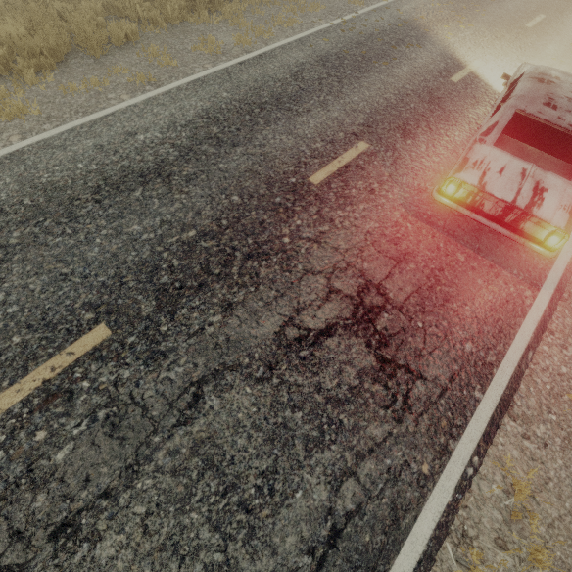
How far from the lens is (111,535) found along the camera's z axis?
99.7 inches

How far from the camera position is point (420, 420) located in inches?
130

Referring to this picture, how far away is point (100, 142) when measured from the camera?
508cm

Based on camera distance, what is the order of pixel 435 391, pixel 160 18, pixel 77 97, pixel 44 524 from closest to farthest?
pixel 44 524, pixel 435 391, pixel 77 97, pixel 160 18

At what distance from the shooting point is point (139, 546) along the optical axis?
8.27ft

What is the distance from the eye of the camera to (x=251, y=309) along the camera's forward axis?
3.71 meters

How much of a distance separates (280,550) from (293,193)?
168 inches

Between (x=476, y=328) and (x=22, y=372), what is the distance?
16.8 ft

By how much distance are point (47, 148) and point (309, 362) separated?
16.8 feet

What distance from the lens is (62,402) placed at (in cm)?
300

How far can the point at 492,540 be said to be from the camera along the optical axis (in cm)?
293

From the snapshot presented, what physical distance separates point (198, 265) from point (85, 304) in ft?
4.26

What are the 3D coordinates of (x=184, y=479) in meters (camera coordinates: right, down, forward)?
(-0.91, 1.75, 2.78)

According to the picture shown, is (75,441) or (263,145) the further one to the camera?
(263,145)

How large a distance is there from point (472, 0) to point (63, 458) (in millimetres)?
15121

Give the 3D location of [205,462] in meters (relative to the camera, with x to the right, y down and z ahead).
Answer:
(-0.75, 1.64, 2.86)

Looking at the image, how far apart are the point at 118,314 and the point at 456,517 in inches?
161

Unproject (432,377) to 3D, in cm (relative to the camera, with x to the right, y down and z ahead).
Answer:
(169, 106, 355)

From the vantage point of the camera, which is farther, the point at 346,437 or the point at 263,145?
the point at 263,145

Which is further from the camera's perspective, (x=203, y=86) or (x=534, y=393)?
(x=203, y=86)

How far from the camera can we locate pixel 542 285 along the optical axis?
4.46 meters

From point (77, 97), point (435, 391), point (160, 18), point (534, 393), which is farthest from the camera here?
point (160, 18)

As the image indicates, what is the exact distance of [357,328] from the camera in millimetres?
3740
